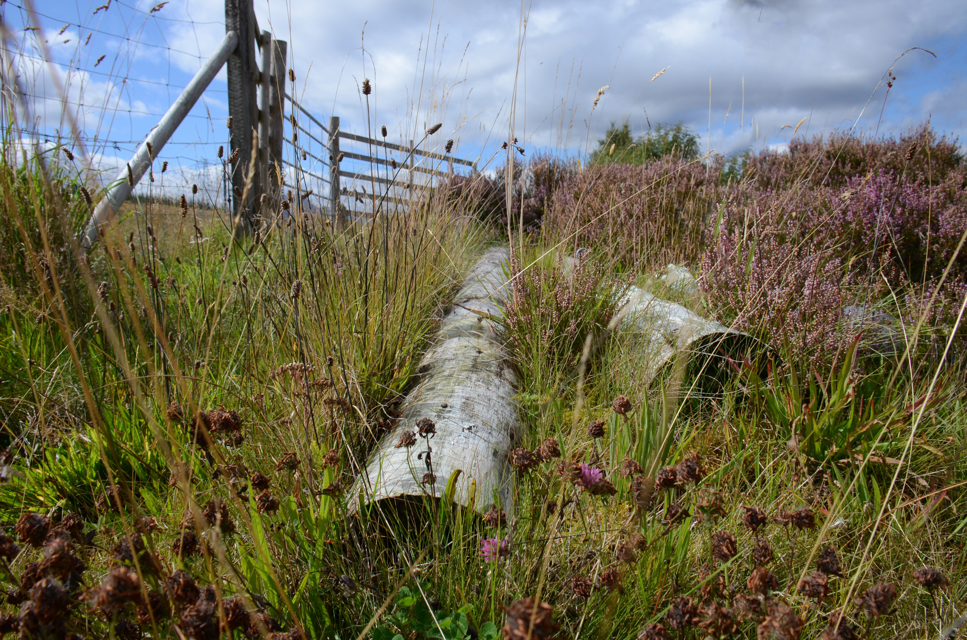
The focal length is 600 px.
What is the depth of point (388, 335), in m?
2.02
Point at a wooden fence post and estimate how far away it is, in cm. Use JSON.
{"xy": [277, 113], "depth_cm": 443.7}
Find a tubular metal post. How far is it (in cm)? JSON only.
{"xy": [156, 141], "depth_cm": 282.3}
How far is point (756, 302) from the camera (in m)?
2.14
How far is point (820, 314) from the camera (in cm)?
204.8
